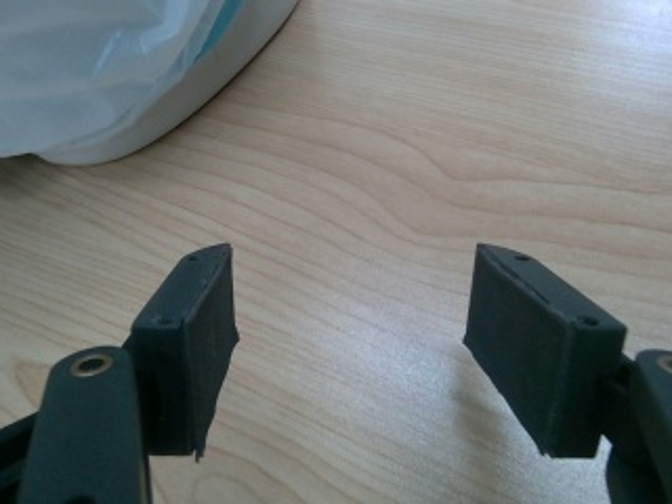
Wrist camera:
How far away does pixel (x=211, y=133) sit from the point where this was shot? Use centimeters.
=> 19.1 cm.
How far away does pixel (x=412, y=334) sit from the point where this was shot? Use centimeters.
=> 13.3 cm.
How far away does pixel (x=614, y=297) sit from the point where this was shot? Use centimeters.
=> 13.1 cm.
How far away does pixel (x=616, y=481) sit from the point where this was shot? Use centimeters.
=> 6.8 cm.
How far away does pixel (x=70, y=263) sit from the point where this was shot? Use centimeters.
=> 16.6 cm.
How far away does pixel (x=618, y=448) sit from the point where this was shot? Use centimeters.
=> 6.8 cm.
